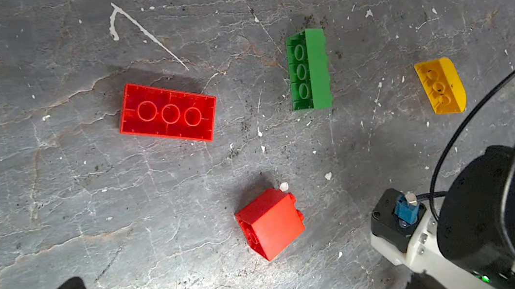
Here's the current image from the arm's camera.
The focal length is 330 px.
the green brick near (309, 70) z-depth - 273 mm
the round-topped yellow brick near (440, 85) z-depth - 369 mm
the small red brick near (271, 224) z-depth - 247 mm
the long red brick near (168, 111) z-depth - 231 mm
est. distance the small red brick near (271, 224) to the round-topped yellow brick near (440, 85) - 258 mm
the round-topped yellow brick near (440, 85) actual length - 64 mm
